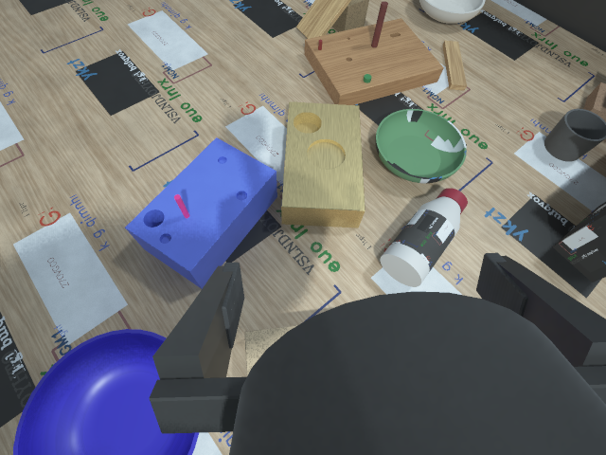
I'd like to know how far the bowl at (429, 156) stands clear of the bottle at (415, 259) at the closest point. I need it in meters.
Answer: Approximately 0.013m.
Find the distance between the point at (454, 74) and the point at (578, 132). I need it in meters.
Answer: Approximately 0.174m.
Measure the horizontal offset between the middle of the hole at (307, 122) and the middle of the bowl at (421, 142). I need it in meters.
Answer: Approximately 0.134m.
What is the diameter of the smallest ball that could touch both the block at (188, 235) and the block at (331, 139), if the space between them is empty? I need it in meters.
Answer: Approximately 0.007m.
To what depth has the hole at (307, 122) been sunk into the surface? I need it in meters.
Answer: Approximately 0.017m.
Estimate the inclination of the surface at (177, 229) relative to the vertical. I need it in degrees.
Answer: Approximately 90 deg.
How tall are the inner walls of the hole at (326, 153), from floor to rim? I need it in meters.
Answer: Approximately 0.005m.
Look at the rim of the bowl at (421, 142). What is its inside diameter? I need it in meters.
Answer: Approximately 0.101m.
